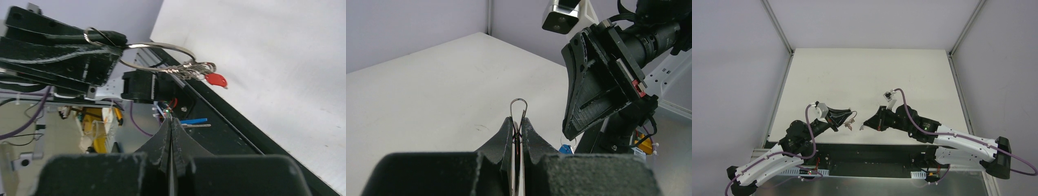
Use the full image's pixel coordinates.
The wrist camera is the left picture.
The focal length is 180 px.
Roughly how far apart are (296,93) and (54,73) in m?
0.321

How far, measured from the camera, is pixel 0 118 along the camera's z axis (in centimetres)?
154.4

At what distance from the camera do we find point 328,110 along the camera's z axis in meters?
0.235

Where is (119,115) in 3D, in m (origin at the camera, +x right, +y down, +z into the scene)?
(-0.238, 0.072, 0.783)

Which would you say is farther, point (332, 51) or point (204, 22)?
point (204, 22)

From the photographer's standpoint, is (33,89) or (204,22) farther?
(204,22)

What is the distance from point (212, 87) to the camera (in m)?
0.394

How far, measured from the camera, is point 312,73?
252mm

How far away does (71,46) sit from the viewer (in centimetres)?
16.0

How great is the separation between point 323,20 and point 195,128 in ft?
0.984

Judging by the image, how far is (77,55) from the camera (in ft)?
0.529

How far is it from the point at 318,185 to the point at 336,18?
0.750 ft

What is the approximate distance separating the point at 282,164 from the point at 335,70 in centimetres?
28.5

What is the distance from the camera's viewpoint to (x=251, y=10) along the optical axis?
33.6 cm

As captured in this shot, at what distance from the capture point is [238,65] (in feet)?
1.144

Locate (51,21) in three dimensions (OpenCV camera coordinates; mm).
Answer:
(-121, -77, 173)

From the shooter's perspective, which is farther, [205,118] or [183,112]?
[183,112]
